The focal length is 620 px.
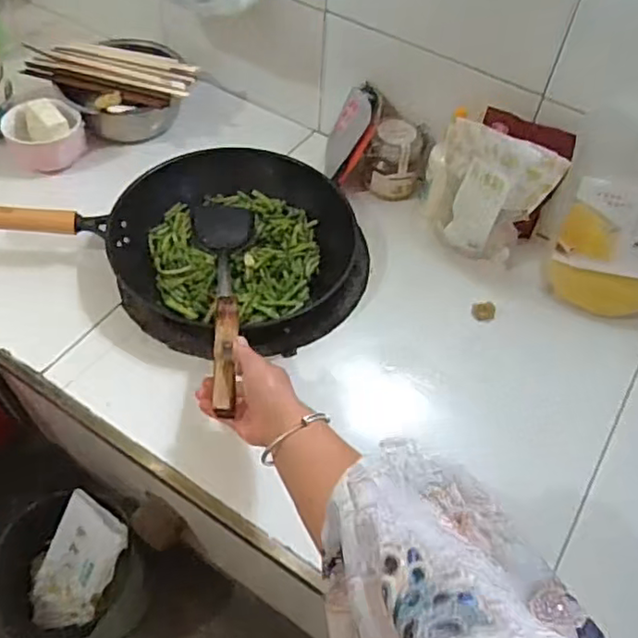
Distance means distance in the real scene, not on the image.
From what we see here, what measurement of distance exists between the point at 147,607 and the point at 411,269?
0.909 meters

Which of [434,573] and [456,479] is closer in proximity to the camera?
[434,573]

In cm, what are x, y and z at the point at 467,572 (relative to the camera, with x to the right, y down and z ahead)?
(8.1, 13.8, 33.8)

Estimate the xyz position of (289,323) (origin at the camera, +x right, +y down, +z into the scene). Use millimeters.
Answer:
(-39, 6, 833)

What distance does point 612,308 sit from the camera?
82.1cm

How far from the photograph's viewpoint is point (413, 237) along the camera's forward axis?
2.993 ft

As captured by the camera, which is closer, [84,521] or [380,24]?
[380,24]

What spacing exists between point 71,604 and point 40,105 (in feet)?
2.777

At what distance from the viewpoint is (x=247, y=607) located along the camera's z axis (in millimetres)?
1269

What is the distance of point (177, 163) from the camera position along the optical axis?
0.897 metres

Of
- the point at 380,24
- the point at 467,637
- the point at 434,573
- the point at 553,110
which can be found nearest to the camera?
the point at 467,637

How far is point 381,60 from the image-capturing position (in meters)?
0.919

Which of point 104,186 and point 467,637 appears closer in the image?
point 467,637

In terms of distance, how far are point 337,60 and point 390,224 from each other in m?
0.265

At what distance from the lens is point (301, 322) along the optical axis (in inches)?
32.72

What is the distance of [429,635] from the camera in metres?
0.288

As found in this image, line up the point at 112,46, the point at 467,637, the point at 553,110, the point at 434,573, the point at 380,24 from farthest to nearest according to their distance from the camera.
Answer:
the point at 112,46 > the point at 380,24 > the point at 553,110 > the point at 434,573 > the point at 467,637

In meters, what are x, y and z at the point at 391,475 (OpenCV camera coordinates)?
(0.050, 0.108, 0.430)

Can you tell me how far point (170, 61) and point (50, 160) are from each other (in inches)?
10.20

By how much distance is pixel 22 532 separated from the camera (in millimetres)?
1156

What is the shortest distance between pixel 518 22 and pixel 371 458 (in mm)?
604

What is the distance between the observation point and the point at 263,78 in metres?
1.036

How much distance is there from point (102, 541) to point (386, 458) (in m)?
0.830
